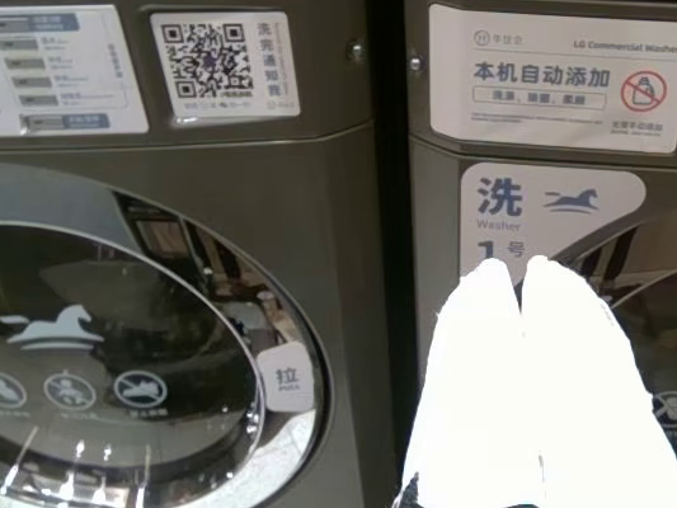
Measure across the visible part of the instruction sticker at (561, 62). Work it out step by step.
True size ≈ 10.1 cm
Edge pixels: (556, 145), (565, 17)
Size in pixels = √((565 - 556)² + (145 - 17)²) = 128 px
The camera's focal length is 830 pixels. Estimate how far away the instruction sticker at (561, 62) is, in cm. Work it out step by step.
Distance = focal length × true size / size in pixels = 830 × 10.1 / 128 = 65.5 cm
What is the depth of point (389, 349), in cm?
91.2
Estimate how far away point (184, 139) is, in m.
0.680
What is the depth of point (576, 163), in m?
0.670
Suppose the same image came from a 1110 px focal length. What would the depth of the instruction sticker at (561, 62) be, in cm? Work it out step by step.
Distance = focal length × true size / size in pixels = 1110 × 10.1 / 128 = 87.6 cm
